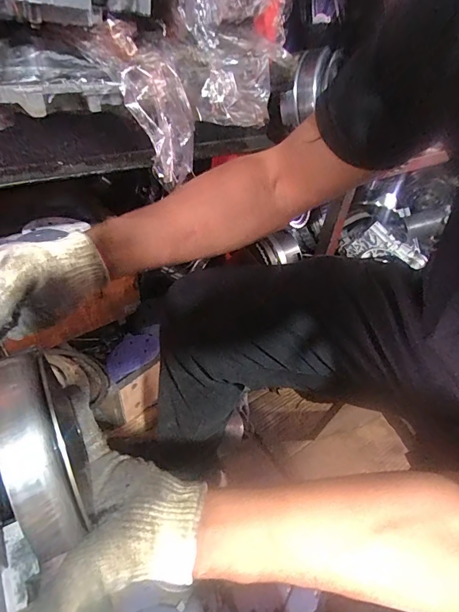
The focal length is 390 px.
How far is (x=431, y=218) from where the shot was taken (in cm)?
110.0

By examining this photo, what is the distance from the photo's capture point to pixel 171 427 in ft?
2.062

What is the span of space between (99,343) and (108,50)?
61.4 centimetres

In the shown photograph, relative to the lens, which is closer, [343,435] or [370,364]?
[370,364]

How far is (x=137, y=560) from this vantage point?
0.269m

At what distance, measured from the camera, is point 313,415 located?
0.898 metres

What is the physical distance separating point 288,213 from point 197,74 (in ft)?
0.759

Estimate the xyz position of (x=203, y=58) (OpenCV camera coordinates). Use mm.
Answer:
(-35, -341, 523)

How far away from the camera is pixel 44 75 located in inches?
15.74

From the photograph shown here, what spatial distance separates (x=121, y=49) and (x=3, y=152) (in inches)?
9.14

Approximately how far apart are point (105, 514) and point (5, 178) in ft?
1.499

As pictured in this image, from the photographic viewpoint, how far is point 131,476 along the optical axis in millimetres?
314

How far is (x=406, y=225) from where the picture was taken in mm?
1108

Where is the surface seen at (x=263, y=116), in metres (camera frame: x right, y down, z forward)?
(0.053, -0.291, 0.584)

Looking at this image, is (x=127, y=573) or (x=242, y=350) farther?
(x=242, y=350)

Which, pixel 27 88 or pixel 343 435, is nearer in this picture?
pixel 27 88

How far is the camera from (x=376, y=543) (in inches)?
10.47

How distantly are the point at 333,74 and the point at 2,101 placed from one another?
0.518 meters

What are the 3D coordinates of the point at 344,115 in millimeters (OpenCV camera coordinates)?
(101, -167, 332)

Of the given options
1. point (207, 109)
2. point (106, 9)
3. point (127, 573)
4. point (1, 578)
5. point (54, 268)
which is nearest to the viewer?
point (1, 578)

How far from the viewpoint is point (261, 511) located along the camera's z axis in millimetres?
298

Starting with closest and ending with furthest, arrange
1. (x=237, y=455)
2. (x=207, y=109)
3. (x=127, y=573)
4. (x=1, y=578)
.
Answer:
(x=1, y=578)
(x=127, y=573)
(x=207, y=109)
(x=237, y=455)

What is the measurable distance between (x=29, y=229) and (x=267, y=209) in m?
0.505
